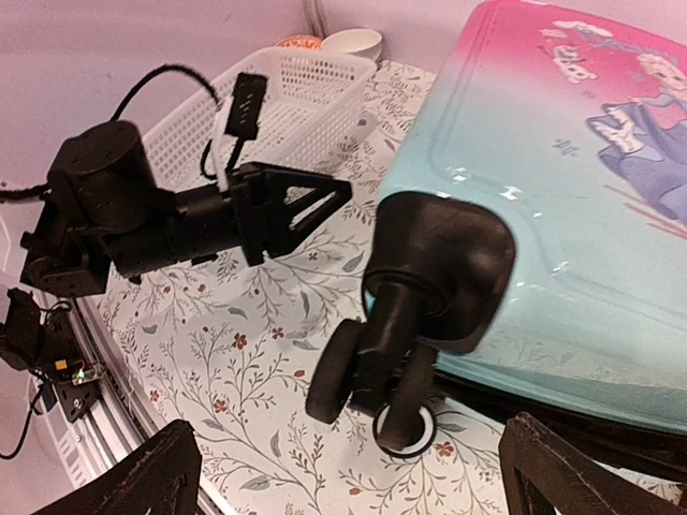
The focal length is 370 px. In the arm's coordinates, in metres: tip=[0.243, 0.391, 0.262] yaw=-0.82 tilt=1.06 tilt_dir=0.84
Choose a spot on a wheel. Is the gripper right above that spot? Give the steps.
Wheel: at (330, 385)
Spot straight below the gripper: (397, 466)
Gap right in the picture ~ -0.017 m
Gap up in the picture ~ 0.031 m
Picture right, in the arm's axes = (cos(yaw), sin(yaw)) = (cos(-0.82), sin(-0.82)) = (0.682, -0.731)
Picture up, in the arm's axes = (-sin(yaw), cos(yaw)) = (0.731, 0.682)
Move = gap right * picture right + gap up * picture up = -0.017 * (0.682, -0.731) + 0.031 * (0.731, 0.682) = (0.011, 0.034) m
New position = tip + move = (0.243, 0.391) + (0.011, 0.034) = (0.254, 0.425) m
Length of the move = sqrt(0.011**2 + 0.034**2) = 0.036 m
Lined up (within 0.02 m)? 0.036 >= 0.02, so no
